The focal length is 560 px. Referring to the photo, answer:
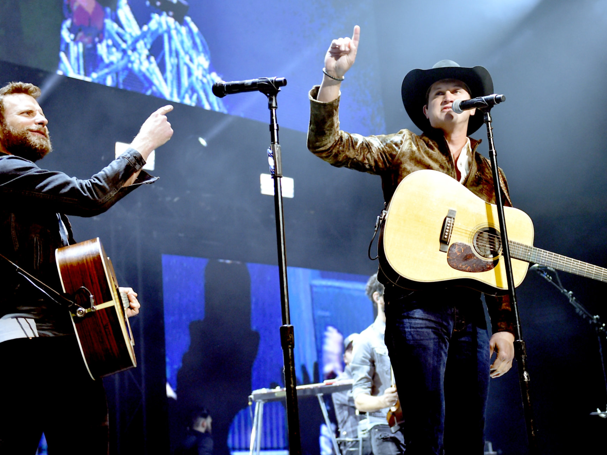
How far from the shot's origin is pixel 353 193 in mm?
7653

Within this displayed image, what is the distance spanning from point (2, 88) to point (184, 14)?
356 centimetres

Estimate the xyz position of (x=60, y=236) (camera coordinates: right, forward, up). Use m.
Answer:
(-0.93, 2.21, -0.03)

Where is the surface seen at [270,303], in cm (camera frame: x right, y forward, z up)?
(-42, 726, -98)

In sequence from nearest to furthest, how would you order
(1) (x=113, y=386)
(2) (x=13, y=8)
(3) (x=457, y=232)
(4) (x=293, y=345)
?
(4) (x=293, y=345) < (3) (x=457, y=232) < (2) (x=13, y=8) < (1) (x=113, y=386)

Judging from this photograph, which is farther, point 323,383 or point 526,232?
point 323,383

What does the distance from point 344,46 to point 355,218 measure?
595 centimetres

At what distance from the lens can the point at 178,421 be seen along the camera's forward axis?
619cm

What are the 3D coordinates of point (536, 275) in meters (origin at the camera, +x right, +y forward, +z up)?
(2.74, 6.47, -0.57)

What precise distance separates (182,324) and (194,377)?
620mm

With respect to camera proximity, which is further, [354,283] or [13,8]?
[354,283]

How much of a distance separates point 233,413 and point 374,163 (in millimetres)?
5000

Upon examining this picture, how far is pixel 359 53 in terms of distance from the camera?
6.40 metres

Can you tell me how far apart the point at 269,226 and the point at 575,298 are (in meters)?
3.75

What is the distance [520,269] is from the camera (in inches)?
93.0

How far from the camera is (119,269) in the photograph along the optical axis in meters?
6.36

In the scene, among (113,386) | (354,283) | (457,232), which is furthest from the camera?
(354,283)

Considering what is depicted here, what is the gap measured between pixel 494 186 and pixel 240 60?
4025mm

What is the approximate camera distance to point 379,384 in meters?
4.50

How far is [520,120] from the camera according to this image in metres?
6.16

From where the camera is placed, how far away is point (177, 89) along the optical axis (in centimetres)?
558

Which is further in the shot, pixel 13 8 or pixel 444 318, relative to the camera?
pixel 13 8

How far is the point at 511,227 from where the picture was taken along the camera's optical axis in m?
2.39
